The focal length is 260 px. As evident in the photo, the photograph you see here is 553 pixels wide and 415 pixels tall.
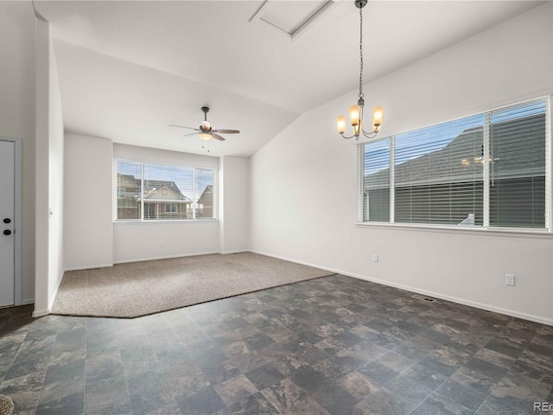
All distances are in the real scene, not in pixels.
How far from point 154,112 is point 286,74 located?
2.63 meters

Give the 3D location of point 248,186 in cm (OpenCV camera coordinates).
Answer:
(-82, -63, 792)

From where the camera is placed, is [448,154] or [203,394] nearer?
[203,394]

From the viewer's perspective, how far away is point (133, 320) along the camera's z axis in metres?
3.03

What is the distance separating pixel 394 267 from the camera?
4.07 meters

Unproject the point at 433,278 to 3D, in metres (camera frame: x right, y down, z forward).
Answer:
(2.21, 0.99, 3.61)

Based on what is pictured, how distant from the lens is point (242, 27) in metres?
3.18

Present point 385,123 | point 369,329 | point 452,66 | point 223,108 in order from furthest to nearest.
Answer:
point 223,108
point 385,123
point 452,66
point 369,329

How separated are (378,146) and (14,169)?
17.3 feet

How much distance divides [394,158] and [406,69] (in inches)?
52.3

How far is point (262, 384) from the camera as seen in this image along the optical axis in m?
1.86

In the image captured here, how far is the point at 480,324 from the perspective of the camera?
2.72m

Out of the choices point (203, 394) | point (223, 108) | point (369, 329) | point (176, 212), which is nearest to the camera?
point (203, 394)

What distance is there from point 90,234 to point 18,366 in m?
4.09

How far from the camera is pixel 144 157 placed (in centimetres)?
662

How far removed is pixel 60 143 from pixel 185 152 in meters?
2.83

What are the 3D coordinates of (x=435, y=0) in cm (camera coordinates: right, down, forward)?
(169, -219, 272)

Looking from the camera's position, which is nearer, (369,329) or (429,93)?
(369,329)

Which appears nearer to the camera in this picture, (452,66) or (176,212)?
(452,66)

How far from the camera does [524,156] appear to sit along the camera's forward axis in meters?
2.91

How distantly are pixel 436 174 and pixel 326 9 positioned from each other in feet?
8.52

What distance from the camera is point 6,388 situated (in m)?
1.87

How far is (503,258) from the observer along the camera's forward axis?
299 cm
